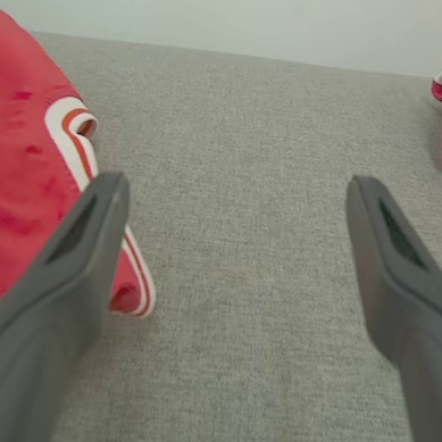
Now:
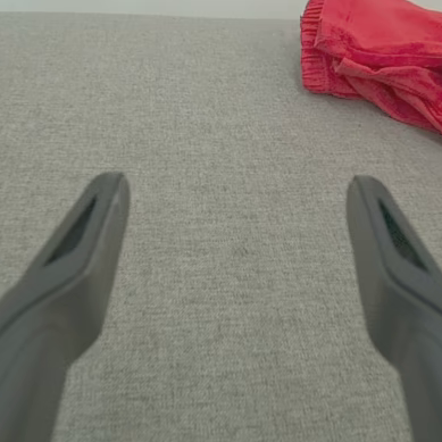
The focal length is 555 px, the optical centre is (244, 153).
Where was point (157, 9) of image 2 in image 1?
[267, 48]
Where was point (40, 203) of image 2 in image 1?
[171, 277]
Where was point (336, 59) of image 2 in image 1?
out of view
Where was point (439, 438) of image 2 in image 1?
on the gripper
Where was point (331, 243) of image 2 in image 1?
out of view
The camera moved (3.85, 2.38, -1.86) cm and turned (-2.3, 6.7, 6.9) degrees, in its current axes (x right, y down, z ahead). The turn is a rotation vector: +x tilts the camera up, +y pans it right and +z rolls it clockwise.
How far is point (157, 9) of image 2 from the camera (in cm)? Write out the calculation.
Same point in image 1: (267, 48)
Lens distortion: small
Corrected for the turn = (267, 48) rotated by (2.3, -6.7, -6.9) degrees = (188, 26)
Parallax in x = 188 - 157 = 31 px
Pixels from centre = 188 - 244 = -56 px
Depth = (focal length * move right - pixels from centre * move ahead) / parallax = (555 * 3.85 - (-56) * (-1.86)) / 31 = (2136.75 - 104.16) / 31 = 2032.59 / 31 = 65.6 cm
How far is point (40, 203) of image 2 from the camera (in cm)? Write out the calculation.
Same point in image 1: (171, 277)
Lens distortion: small
Corrected for the turn = (171, 277) rotated by (2.3, -6.7, -6.9) degrees = (119, 268)
Parallax in x = 119 - 40 = 79 px
Pixels from centre = 119 - 244 = -125 px
Depth = (focal length * move right - pixels from centre * move ahead) / parallax = (555 * 3.85 - (-125) * (-1.86)) / 79 = (2136.75 - 232.5) / 79 = 1904.25 / 79 = 24.1 cm
